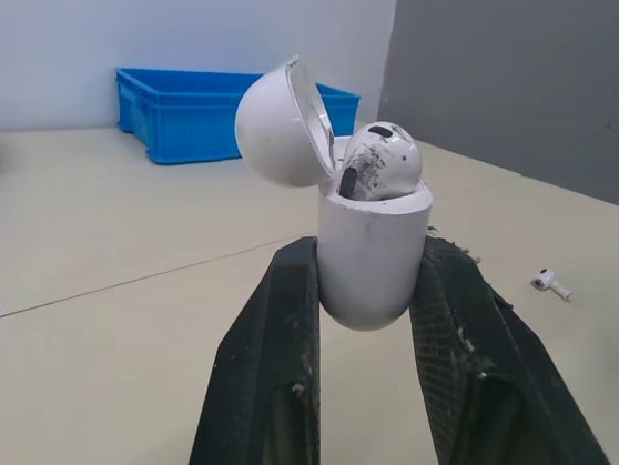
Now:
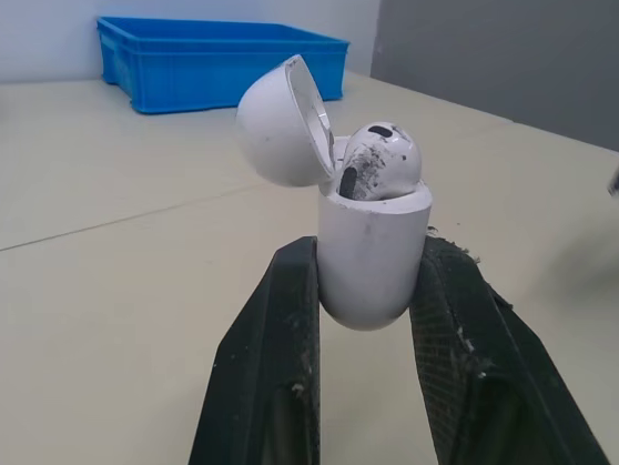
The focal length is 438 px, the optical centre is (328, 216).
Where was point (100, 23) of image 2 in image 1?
[119, 75]
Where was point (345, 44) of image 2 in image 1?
[356, 98]
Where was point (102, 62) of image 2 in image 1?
[119, 111]
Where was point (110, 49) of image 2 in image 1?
[128, 99]
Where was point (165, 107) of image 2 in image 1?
[181, 157]
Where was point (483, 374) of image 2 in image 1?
on the gripper
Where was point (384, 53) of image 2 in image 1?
[391, 105]
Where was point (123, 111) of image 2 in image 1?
[139, 161]
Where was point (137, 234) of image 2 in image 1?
[154, 294]
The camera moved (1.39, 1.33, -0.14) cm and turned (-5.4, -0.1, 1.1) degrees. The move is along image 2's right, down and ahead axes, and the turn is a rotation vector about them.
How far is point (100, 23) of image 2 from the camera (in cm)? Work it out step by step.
In image 1: (119, 75)
Lens distortion: small
Without the rotation = (119, 75) rotated by (5.4, 0.1, -1.1) degrees = (109, 32)
Shift in x = 109 - 100 = 9 px, too small to triangulate
Depth ≈ 53.3 cm
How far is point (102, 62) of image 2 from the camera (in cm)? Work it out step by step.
In image 1: (119, 111)
Lens distortion: small
Without the rotation = (119, 111) rotated by (5.4, 0.1, -1.1) degrees = (112, 71)
Shift in x = 112 - 102 = 10 px
Pixels from centre = 112 - 328 = -216 px
Depth = (focal length · move right - pixels from centre · move ahead) / shift = (438 · 1.39 - (-216) · (-0.14)) / 10 = (608.82 - 30.24) / 10 = 578.58 / 10 = 57.9 cm
